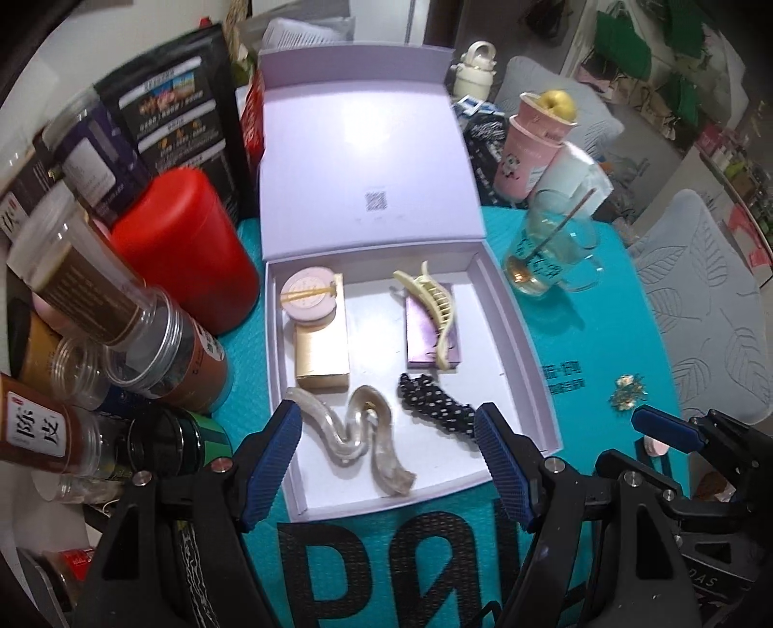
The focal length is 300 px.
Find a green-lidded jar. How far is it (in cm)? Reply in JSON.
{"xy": [170, 441], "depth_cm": 15.9}
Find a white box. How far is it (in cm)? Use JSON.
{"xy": [361, 121], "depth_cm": 26.1}
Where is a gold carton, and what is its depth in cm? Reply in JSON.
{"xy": [320, 345], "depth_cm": 23.9}
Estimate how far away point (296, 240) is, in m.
0.25
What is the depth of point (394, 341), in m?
0.29
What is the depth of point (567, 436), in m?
0.26
